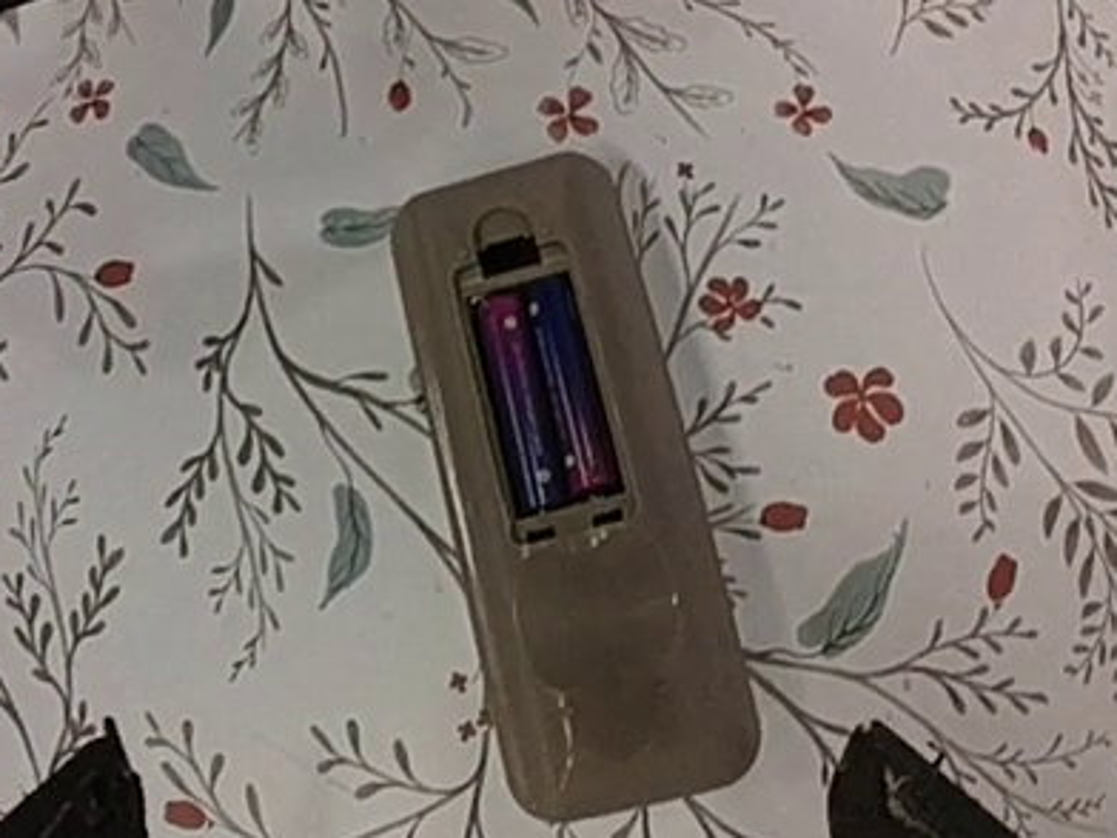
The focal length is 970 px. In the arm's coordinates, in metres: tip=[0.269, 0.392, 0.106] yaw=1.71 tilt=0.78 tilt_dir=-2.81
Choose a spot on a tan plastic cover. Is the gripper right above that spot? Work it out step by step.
Tan plastic cover: at (602, 622)
Spot straight below the gripper: (565, 710)
Gap right in the picture ~ 0.008 m
Gap up in the picture ~ 0.016 m
Picture right, in the arm's axes = (cos(yaw), sin(yaw)) = (cos(1.71), sin(1.71)) = (-0.139, 0.990)
Picture up, in the arm's axes = (-sin(yaw), cos(yaw)) = (-0.990, -0.139)
Move = gap right * picture right + gap up * picture up = 0.008 * (-0.139, 0.990) + 0.016 * (-0.990, -0.139) = (-0.017, 0.006) m
Target = tip + move = (0.269, 0.392) + (-0.017, 0.006) = (0.252, 0.398) m
Distance to move = sqrt((-0.017)**2 + 0.006**2) = 0.018 m
Lined up (within 0.02 m)? 0.018 < 0.02, so yes
